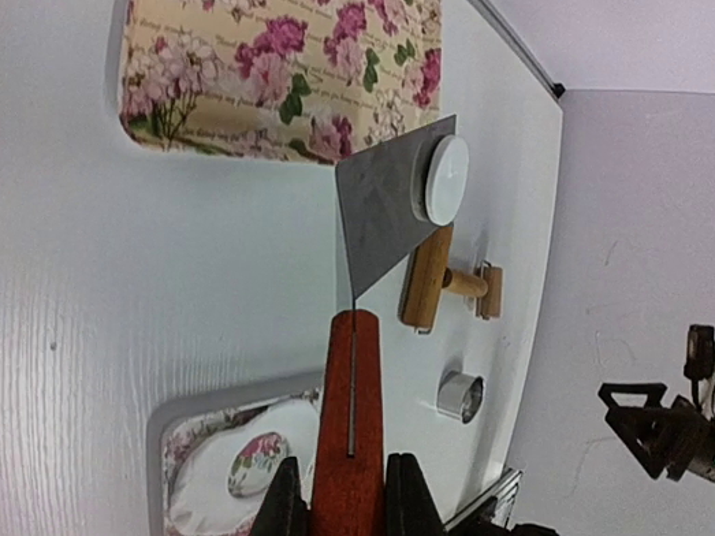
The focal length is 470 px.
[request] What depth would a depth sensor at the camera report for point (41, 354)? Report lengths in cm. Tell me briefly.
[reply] Looks like 19.8 centimetres.
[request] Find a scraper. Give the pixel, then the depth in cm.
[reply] (386, 203), 21.4 centimetres
